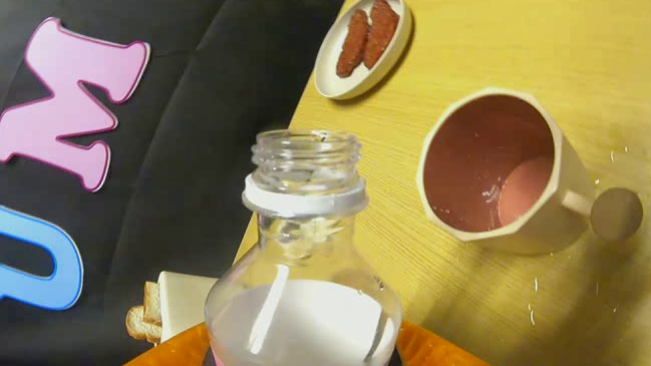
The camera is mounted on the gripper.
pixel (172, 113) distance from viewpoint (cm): 62.3
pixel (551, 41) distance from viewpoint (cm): 21.6
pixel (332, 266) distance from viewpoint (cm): 9.1
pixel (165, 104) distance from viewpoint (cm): 61.3
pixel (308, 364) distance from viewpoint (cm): 8.0
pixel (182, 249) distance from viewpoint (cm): 67.5
